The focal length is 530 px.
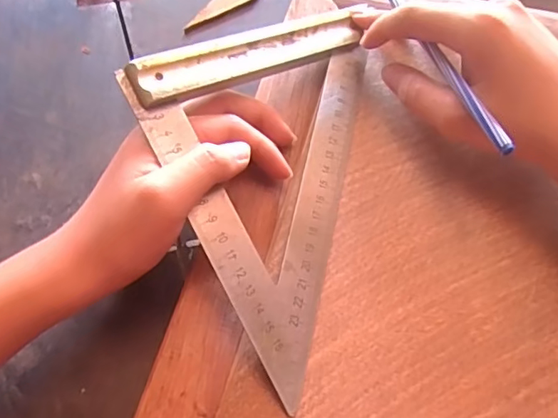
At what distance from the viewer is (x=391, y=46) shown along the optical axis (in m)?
0.359

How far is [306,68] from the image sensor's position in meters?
0.347

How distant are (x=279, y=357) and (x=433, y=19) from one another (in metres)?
0.196

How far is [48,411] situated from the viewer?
0.286m

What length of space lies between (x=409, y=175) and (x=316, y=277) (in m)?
0.085

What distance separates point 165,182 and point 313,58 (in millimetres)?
140

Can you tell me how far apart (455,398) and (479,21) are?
0.620ft

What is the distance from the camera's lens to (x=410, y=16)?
29.3 centimetres

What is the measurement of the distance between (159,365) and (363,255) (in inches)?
4.79

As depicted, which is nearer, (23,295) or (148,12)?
(23,295)

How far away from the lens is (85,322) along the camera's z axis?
0.306 m

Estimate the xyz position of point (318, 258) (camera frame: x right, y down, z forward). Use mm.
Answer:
(22, 27, 287)

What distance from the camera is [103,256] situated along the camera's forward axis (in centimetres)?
25.5

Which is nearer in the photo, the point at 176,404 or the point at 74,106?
the point at 176,404

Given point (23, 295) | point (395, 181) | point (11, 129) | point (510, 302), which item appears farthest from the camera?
point (11, 129)

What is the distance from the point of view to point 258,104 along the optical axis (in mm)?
310

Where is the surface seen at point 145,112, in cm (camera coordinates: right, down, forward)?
(-6.9, -5.0, 27.3)

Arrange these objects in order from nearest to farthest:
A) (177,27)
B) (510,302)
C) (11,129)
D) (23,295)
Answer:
(23,295) < (510,302) < (11,129) < (177,27)

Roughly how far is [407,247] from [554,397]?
0.100 metres

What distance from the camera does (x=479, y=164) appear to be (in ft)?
1.024

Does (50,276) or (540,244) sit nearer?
(50,276)

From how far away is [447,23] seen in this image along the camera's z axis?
10.98 inches

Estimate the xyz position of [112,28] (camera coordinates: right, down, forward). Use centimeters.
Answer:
(-12.9, -14.0, 41.2)
